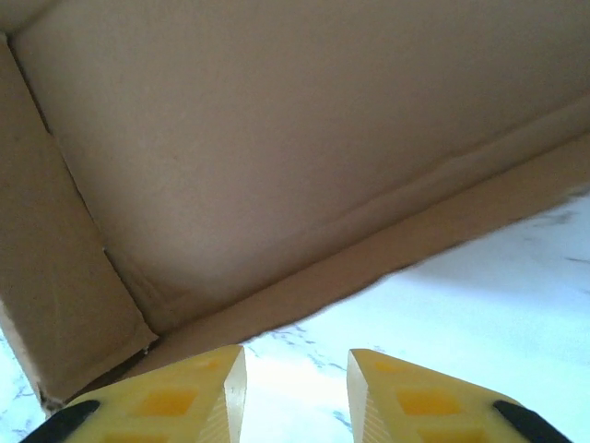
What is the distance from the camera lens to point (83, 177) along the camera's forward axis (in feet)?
0.54

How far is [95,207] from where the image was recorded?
0.541 feet

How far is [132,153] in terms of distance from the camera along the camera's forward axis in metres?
0.16

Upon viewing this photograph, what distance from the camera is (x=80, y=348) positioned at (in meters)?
0.14

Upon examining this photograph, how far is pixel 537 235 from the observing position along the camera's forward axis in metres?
0.13

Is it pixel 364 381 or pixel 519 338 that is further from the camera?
pixel 519 338

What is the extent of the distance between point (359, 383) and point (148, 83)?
144 millimetres

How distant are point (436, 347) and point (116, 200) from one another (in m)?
0.15

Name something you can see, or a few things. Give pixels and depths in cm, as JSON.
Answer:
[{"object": "paper box", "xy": [304, 139], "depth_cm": 14.4}]

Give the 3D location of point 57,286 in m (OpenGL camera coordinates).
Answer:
(-0.092, -0.024, -0.140)

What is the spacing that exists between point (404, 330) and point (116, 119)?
15.1cm

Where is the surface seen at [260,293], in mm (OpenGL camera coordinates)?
(-14, -29, -151)

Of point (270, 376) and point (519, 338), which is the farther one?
point (270, 376)

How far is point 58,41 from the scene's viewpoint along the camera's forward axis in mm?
162

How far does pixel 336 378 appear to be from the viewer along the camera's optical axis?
14.9 centimetres

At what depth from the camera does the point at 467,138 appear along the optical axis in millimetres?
132

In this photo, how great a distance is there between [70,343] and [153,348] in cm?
3.4

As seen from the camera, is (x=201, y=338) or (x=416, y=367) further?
(x=201, y=338)
